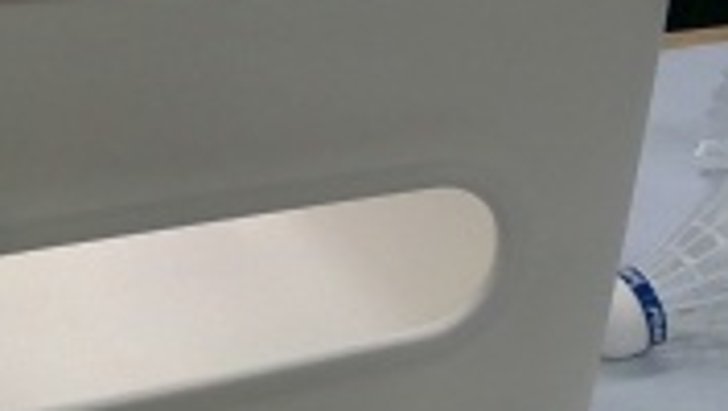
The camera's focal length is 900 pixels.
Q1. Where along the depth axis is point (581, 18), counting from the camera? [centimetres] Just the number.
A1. 14

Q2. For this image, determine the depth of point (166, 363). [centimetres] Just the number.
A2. 26

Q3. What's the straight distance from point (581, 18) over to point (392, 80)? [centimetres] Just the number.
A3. 3

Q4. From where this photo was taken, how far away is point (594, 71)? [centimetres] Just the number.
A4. 14

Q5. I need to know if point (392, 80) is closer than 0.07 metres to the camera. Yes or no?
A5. no

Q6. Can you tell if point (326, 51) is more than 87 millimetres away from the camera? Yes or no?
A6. yes

